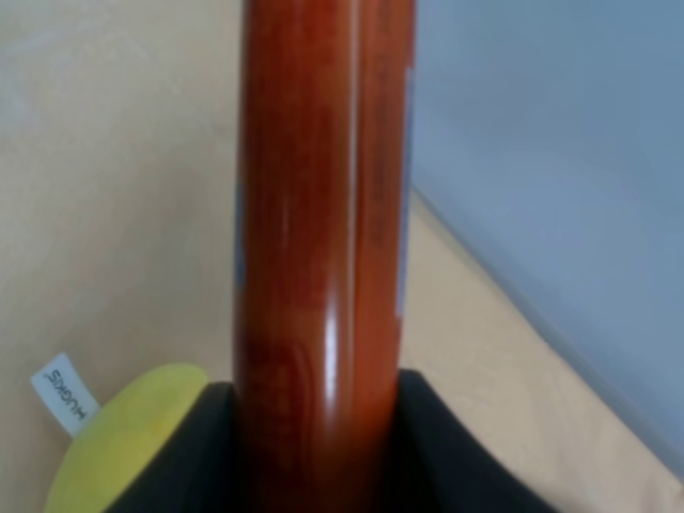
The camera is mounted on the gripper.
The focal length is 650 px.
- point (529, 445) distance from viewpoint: 41.8 cm.
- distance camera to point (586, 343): 46.5 cm.
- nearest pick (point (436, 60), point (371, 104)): Point (371, 104).
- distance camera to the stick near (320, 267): 9.3 cm.
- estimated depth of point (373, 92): 9.3 cm.
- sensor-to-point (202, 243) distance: 42.9 cm.
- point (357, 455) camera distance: 9.9 cm.
